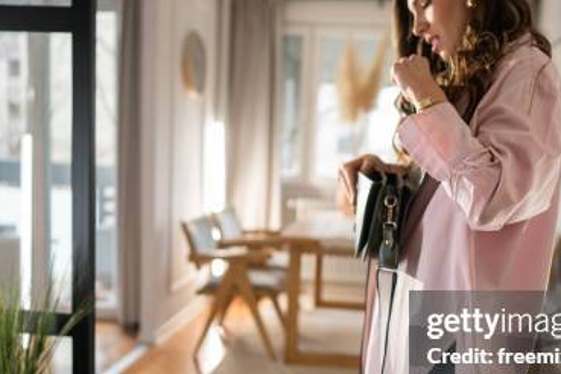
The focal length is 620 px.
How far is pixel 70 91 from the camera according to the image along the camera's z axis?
1.43 metres

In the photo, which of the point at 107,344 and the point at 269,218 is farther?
the point at 269,218

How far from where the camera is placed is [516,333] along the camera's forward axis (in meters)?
0.97

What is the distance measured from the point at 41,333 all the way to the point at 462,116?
1028mm

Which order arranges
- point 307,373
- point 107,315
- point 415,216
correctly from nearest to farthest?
point 415,216 < point 307,373 < point 107,315

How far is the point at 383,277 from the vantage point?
1072 millimetres

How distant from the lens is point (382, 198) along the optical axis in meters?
1.07

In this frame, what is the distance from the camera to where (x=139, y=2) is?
391 centimetres

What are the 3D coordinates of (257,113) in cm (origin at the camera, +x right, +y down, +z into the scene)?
(-19, -62, 531)

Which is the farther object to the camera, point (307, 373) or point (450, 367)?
point (307, 373)

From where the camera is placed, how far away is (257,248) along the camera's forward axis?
3809 mm

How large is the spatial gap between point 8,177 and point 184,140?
2.44 m

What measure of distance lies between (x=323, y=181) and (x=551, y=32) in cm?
214

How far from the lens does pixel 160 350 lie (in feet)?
12.1

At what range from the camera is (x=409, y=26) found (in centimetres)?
119

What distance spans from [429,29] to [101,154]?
11.8 feet

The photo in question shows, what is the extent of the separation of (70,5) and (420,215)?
0.89m

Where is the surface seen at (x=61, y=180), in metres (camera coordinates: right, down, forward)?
(-1.05, -0.03, 3.06)

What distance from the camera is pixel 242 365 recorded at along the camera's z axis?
3409mm

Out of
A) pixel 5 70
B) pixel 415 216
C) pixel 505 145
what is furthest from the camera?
pixel 5 70

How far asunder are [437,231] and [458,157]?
6.8 inches

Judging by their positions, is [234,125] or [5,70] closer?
[5,70]

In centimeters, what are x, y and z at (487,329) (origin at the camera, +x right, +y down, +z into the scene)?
(33, 23, 95)
